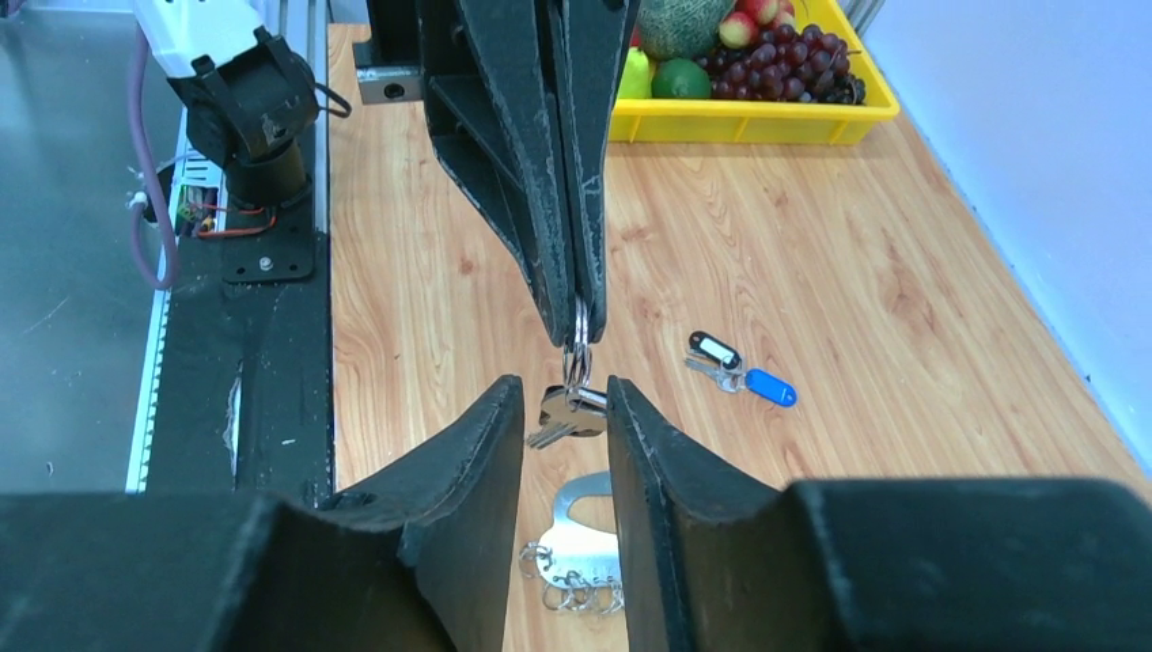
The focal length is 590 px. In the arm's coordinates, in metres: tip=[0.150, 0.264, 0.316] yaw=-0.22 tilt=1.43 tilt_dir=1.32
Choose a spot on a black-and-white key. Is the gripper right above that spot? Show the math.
Black-and-white key: pixel (573, 417)
Where the gripper would land: (545, 397)
Error right in the picture ≈ 0.008 m
Error up in the picture ≈ -0.004 m
Picture right, in the arm's axes = (cos(yaw), sin(yaw)) = (cos(-0.22), sin(-0.22)) = (0.976, -0.218)
Picture up, in the arm's axes = (-sin(yaw), cos(yaw)) = (0.218, 0.976)
Move = error right · picture right + error up · picture up = 0.008 · (0.976, -0.218) + (-0.004) · (0.218, 0.976) = (0.007, -0.006) m
Target = tip + move = (0.150, 0.264) + (0.007, -0.006) = (0.157, 0.258) m
Distance to move = √(0.007² + (-0.006)²) = 0.009 m
Lined up (within 0.02 m)? 0.009 < 0.02, so yes
